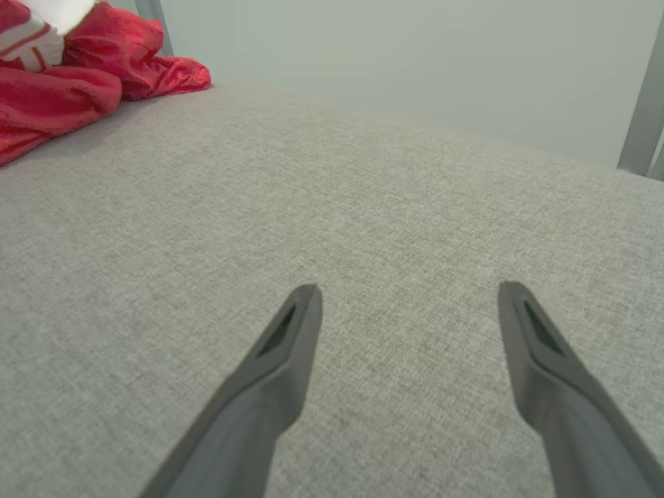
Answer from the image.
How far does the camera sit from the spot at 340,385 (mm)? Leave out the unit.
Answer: 131
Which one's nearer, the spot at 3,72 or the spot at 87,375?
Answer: spot at 87,375
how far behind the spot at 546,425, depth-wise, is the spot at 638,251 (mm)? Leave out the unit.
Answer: 97
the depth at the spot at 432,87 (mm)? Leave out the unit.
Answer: 647
